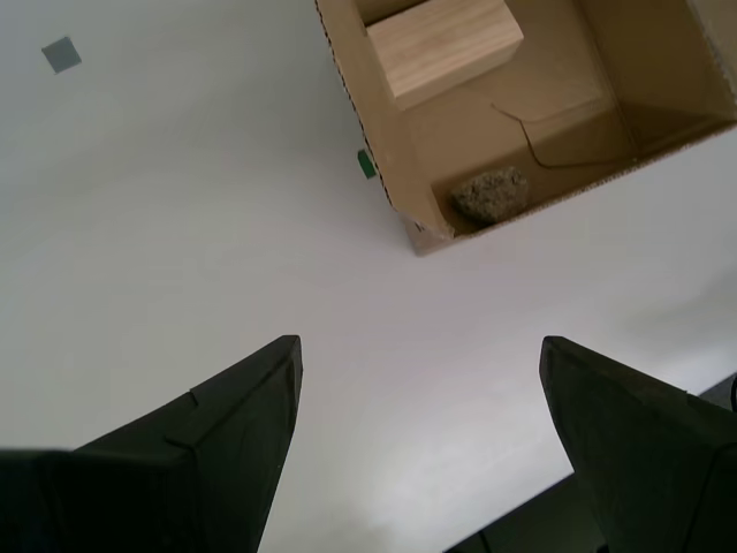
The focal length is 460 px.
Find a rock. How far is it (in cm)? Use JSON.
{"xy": [495, 196], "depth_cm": 37.7}
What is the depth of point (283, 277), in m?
0.382
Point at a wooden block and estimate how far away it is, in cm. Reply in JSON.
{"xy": [441, 43], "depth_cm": 35.7}
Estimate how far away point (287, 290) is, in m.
0.381
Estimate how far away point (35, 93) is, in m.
0.366
